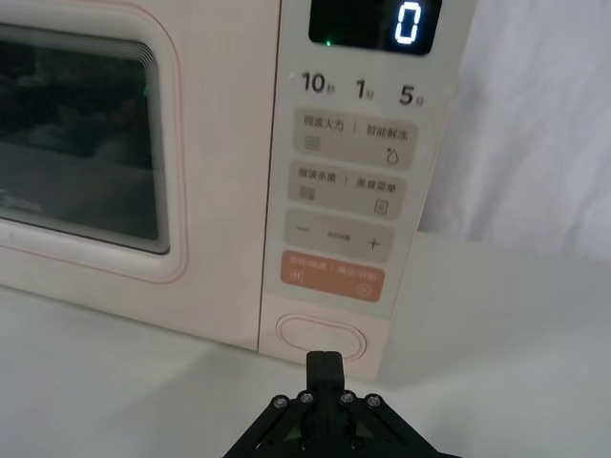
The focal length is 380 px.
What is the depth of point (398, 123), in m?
0.168
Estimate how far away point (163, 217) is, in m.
0.226
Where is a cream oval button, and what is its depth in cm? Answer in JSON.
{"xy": [304, 333], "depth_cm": 23.6}
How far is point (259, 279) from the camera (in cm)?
22.6
